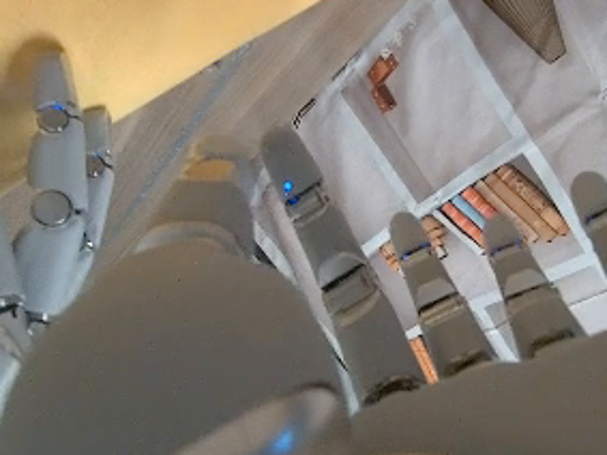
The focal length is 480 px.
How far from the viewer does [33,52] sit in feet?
0.718

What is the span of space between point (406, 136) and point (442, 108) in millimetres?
68

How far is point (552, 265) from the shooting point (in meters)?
0.571

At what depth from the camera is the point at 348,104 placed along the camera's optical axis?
0.676m

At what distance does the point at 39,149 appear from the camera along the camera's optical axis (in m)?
0.205

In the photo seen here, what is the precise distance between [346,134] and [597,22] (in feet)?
1.161

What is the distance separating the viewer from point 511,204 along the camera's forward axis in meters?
0.575

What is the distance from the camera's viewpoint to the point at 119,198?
0.542 metres

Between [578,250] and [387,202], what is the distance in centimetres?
27.5

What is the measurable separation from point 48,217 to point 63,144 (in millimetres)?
27

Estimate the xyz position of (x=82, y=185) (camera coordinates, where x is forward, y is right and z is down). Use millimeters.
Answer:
(211, -87, -15)

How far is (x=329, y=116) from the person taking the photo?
2.326 ft

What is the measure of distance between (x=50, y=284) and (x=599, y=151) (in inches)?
20.00

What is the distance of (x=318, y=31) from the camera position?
456 mm

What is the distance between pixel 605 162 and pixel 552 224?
0.097 m

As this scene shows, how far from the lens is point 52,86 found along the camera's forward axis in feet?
0.688

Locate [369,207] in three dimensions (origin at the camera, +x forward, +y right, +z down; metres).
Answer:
(0.736, 0.108, -0.028)

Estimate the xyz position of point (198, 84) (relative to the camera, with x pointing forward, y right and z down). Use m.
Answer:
(0.392, -0.078, -0.101)
